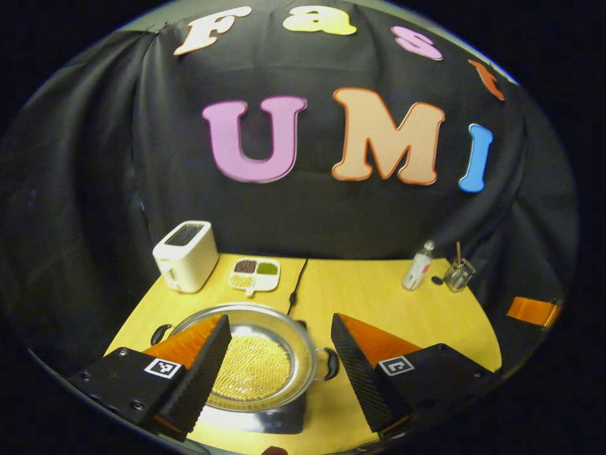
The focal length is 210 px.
What depth does the camera see the surface at [130, 256] at (millimetres)? Reply in plain English.
The depth is 633mm.
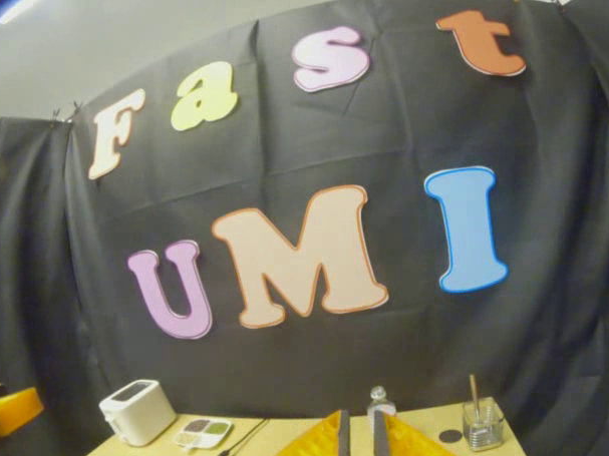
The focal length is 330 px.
What depth does the camera see the surface at [331, 87] at (millimetres)? Reply in plain English.
The depth is 796mm.
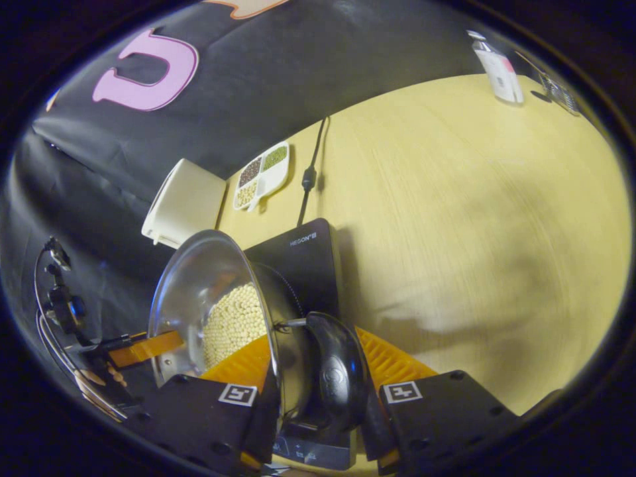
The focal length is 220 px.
What depth does the camera see the surface at [424, 276] at (millimetres)? Reply in plain English.
The depth is 155mm.
